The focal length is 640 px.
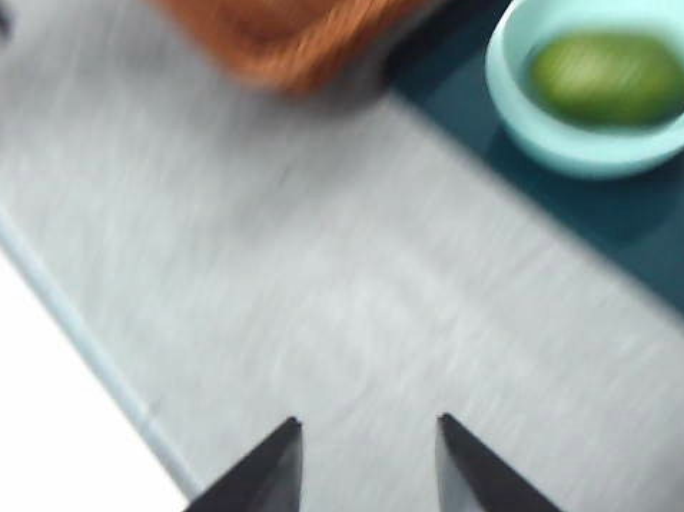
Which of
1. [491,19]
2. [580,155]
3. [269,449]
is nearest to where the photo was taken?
[269,449]

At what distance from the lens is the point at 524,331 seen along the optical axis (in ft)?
1.094

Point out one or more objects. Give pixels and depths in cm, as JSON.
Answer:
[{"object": "basket", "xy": [301, 2], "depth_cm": 44.4}]

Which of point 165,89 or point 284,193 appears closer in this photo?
point 284,193

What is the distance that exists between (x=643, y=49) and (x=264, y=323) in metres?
0.244

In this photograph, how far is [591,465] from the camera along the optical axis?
302mm

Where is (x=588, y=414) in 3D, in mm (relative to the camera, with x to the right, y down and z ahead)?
(121, 78, 311)

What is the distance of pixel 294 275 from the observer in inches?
14.61

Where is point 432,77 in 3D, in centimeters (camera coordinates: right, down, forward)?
(5.7, -11.1, 40.5)

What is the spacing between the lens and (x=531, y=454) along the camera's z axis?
12.15 inches

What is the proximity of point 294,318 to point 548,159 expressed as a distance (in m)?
0.166

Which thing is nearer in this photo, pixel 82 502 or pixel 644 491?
pixel 644 491

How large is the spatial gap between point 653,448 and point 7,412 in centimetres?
34.2

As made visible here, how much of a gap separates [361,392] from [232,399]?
7.0 centimetres

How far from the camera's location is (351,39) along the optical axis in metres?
0.390

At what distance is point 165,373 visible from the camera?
1.187 ft

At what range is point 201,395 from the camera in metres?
0.352

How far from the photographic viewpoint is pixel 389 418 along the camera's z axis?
32.8 cm
